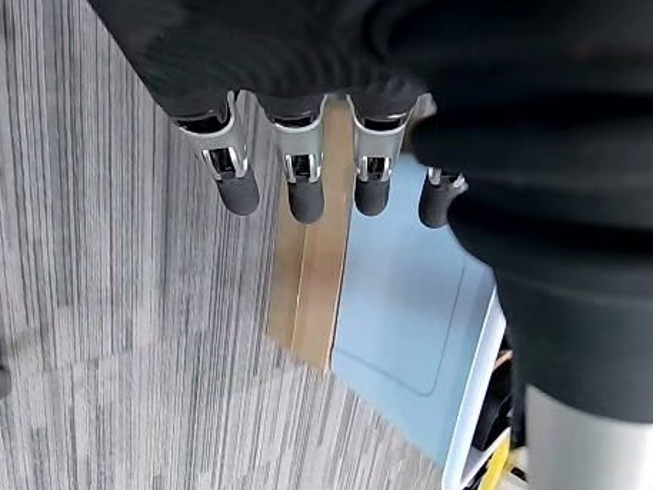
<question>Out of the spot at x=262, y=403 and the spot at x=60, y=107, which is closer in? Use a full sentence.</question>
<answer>For the spot at x=262, y=403 versus the spot at x=60, y=107, closer to the camera is the spot at x=60, y=107.</answer>
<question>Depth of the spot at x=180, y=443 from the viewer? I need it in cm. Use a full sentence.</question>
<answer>The spot at x=180, y=443 lies at roughly 75.5 cm from the camera.</answer>
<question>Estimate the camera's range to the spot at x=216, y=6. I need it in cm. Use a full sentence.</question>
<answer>The spot at x=216, y=6 appears at a camera distance of 7.5 cm.</answer>
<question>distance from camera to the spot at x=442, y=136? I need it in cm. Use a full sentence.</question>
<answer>The camera's distance to the spot at x=442, y=136 comes out to 6.7 cm.</answer>
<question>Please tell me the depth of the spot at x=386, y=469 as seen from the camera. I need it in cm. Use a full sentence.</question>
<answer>Along the camera's viewing axis, the spot at x=386, y=469 is 143.1 cm out.</answer>
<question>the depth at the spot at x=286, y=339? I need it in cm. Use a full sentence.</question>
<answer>The depth at the spot at x=286, y=339 is 80.7 cm.</answer>
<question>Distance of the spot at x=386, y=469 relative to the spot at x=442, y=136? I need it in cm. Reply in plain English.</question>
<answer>Straight-line distance, the spot at x=442, y=136 to the spot at x=386, y=469: 158.1 cm.</answer>
